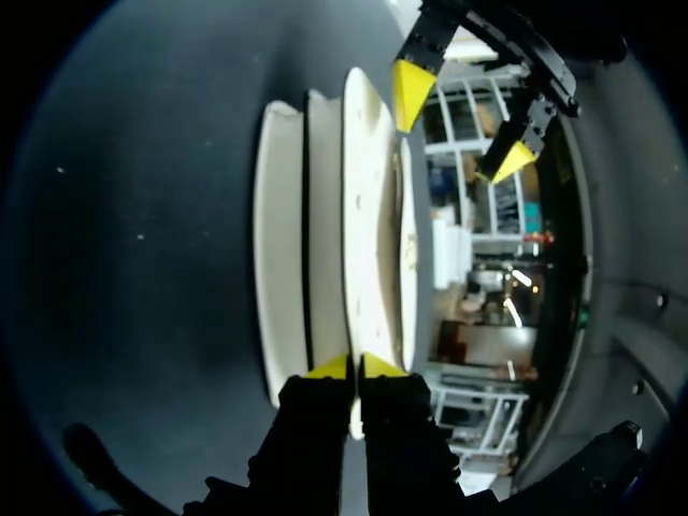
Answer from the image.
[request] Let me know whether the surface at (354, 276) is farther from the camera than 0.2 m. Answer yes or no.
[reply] No
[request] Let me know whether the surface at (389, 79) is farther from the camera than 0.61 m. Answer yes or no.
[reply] No
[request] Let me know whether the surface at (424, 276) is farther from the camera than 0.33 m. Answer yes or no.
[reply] Yes
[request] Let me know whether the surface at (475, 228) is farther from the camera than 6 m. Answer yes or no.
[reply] No
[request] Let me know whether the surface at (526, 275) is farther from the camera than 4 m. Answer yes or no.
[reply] No
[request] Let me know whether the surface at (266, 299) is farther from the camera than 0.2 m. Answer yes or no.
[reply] No
